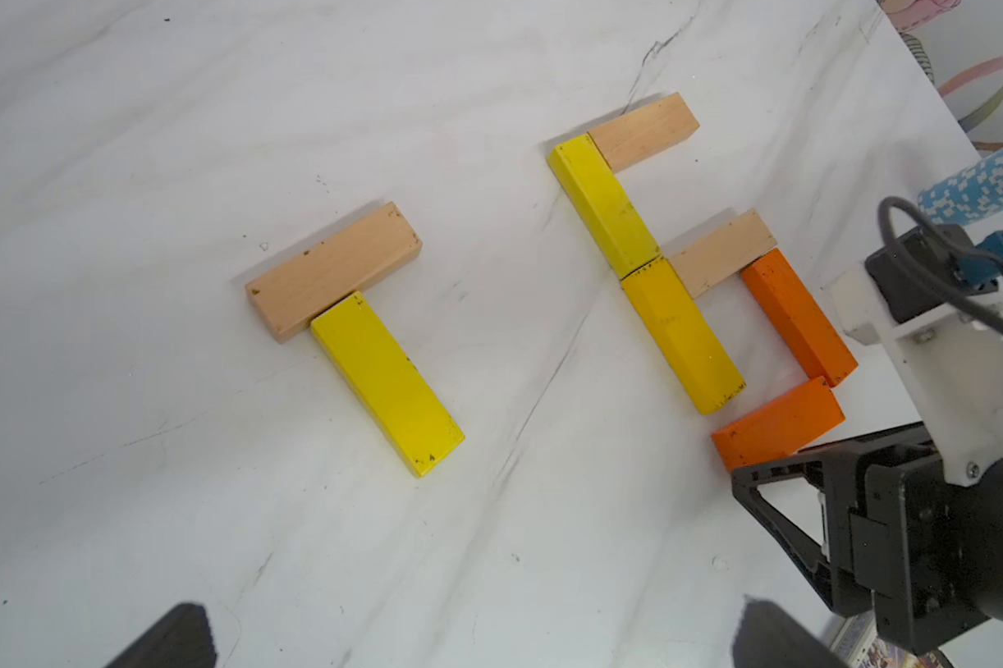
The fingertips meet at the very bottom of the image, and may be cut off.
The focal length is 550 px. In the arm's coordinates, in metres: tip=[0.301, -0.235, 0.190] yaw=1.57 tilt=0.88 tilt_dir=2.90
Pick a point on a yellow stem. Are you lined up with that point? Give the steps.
Yellow stem: at (387, 382)
Where the gripper would land if lowered vertically: (371, 587)
Offset right in the picture ≈ 0.000 m
Offset up in the picture ≈ 0.087 m
Picture right, in the arm's axes = (cos(yaw), sin(yaw)) = (cos(1.57), sin(1.57)) = (0.001, 1.000)
Picture up, in the arm's axes = (-sin(yaw), cos(yaw)) = (-1.000, 0.001)
Move = offset right × picture right + offset up × picture up = 0.000 × (0.001, 1.000) + 0.087 × (-1.000, 0.001) = (-0.087, 0.000) m
Target = tip + move = (0.301, -0.235) + (-0.087, 0.000) = (0.214, -0.235) m
Length of the move = √((-0.087)² + 0.000²) = 0.087 m
Lined up (within 0.02 m)? 0.087 ≥ 0.02, so no
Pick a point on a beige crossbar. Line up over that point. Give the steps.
Beige crossbar: at (333, 270)
Where the gripper would land if lowered vertically: (371, 587)
Offset right in the picture ≈ -0.031 m
Offset up in the picture ≈ 0.140 m
Picture right, in the arm's axes = (cos(yaw), sin(yaw)) = (cos(1.57), sin(1.57)) = (0.001, 1.000)
Picture up, in the arm's axes = (-sin(yaw), cos(yaw)) = (-1.000, 0.001)
Move = offset right × picture right + offset up × picture up = -0.031 × (0.001, 1.000) + 0.140 × (-1.000, 0.001) = (-0.140, -0.031) m
Target = tip + move = (0.301, -0.235) + (-0.140, -0.031) = (0.161, -0.266) m
Length of the move = √((-0.140)² + (-0.031)²) = 0.143 m
Lined up before the move (within 0.02 m)? 0.143 ≥ 0.02, so no
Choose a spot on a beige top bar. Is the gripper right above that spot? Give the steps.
Beige top bar: at (643, 129)
Where the gripper would land if lowered vertically: (371, 587)
Offset right in the picture ≈ 0.162 m
Offset up in the picture ≈ 0.265 m
Picture right, in the arm's axes = (cos(yaw), sin(yaw)) = (cos(1.57), sin(1.57)) = (0.001, 1.000)
Picture up, in the arm's axes = (-sin(yaw), cos(yaw)) = (-1.000, 0.001)
Move = offset right × picture right + offset up × picture up = 0.162 × (0.001, 1.000) + 0.265 × (-1.000, 0.001) = (-0.265, 0.162) m
Target = tip + move = (0.301, -0.235) + (-0.265, 0.162) = (0.036, -0.073) m
Length of the move = √((-0.265)² + 0.162²) = 0.311 m
Lined up (within 0.02 m)? 0.311 ≥ 0.02, so no
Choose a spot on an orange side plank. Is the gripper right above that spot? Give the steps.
Orange side plank: at (798, 317)
Where the gripper would land if lowered vertically: (371, 587)
Offset right in the picture ≈ 0.263 m
Offset up in the picture ≈ 0.148 m
Picture right, in the arm's axes = (cos(yaw), sin(yaw)) = (cos(1.57), sin(1.57)) = (0.001, 1.000)
Picture up, in the arm's axes = (-sin(yaw), cos(yaw)) = (-1.000, 0.001)
Move = offset right × picture right + offset up × picture up = 0.263 × (0.001, 1.000) + 0.148 × (-1.000, 0.001) = (-0.148, 0.263) m
Target = tip + move = (0.301, -0.235) + (-0.148, 0.263) = (0.153, 0.028) m
Length of the move = √((-0.148)² + 0.263²) = 0.302 m
Lined up (within 0.02 m)? 0.302 ≥ 0.02, so no
